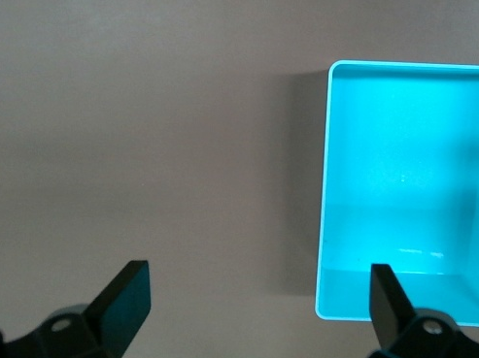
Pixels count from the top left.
Please find the distance between the turquoise bin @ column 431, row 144 and the gripper's fingertips. No need to be exact. -> The turquoise bin sits 419mm from the gripper's fingertips.
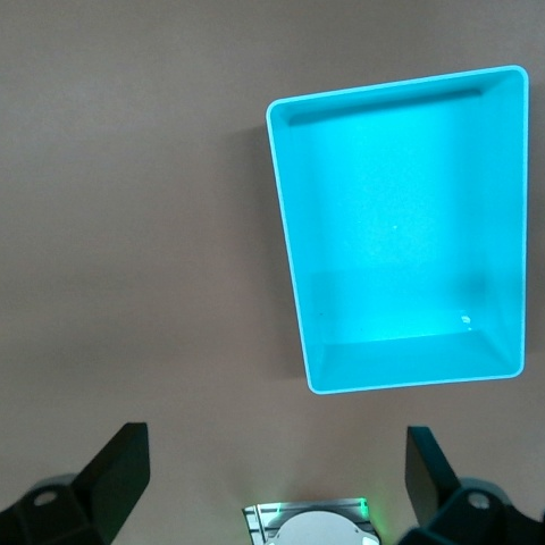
Please find the distance between the turquoise bin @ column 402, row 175 and the gripper's fingertips. No need to be exact. -> The turquoise bin sits 414mm from the gripper's fingertips.
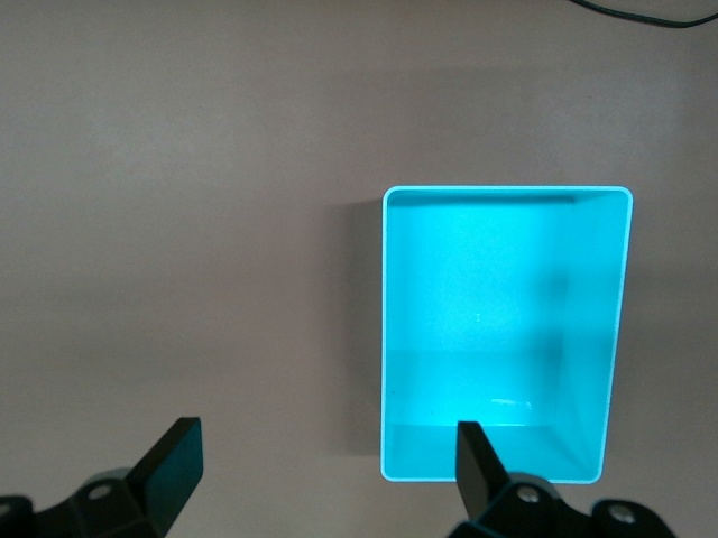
Please find the distance between the turquoise bin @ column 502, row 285 and the gripper's fingertips. No need to be exact. -> The turquoise bin sits 412mm from the gripper's fingertips.
